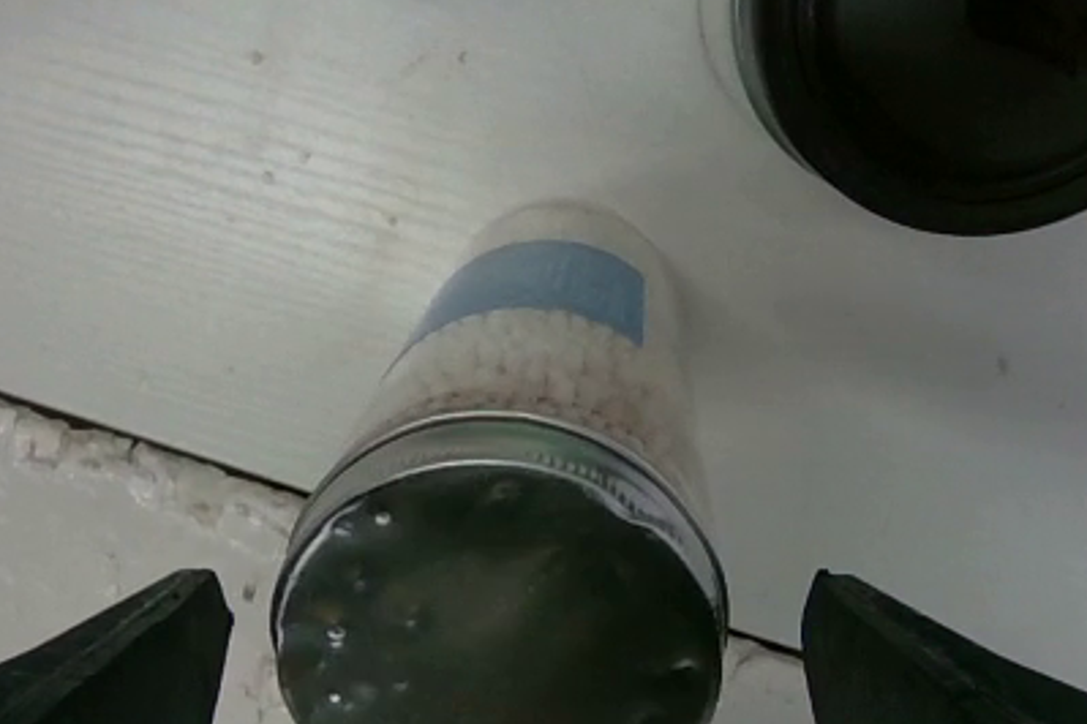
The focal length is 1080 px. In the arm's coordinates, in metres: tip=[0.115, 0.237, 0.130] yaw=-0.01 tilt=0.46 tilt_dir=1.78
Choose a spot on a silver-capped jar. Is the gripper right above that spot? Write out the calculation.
Silver-capped jar: pixel (499, 665)
Where the gripper would land: (508, 597)
Gap right in the image: about 0.001 m
Gap up in the image: about 0.002 m
Image right, in the arm's axes = (cos(yaw), sin(yaw)) = (cos(-0.01), sin(-0.01)) = (1.000, -0.010)
Image up, in the arm's axes = (-sin(yaw), cos(yaw)) = (0.010, 1.000)
Move = gap right * image right + gap up * image up = 0.001 * (1.000, -0.010) + 0.002 * (0.010, 1.000) = (0.001, 0.002) m
Target = tip + move = (0.115, 0.237) + (0.001, 0.002) = (0.116, 0.239) m
Length of the move = sqrt(0.001^2 + 0.002^2) = 0.002 m
Lined up (within 0.02 m)? 0.002 < 0.02, so yes
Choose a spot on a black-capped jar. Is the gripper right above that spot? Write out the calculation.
Black-capped jar: pixel (1003, 4)
Where the gripper would land: (508, 597)
Gap right in the image: about 0.055 m
Gap up in the image: about 0.076 m
Image right, in the arm's axes = (cos(yaw), sin(yaw)) = (cos(-0.01), sin(-0.01)) = (1.000, -0.010)
Image up, in the arm's axes = (-sin(yaw), cos(yaw)) = (0.010, 1.000)
Move = gap right * image right + gap up * image up = 0.055 * (1.000, -0.010) + 0.076 * (0.010, 1.000) = (0.056, 0.075) m
Target = tip + move = (0.115, 0.237) + (0.056, 0.075) = (0.171, 0.312) m
Length of the move = sqrt(0.056^2 + 0.075^2) = 0.094 m
Lined up (within 0.02 m)? 0.094 >= 0.02, so no
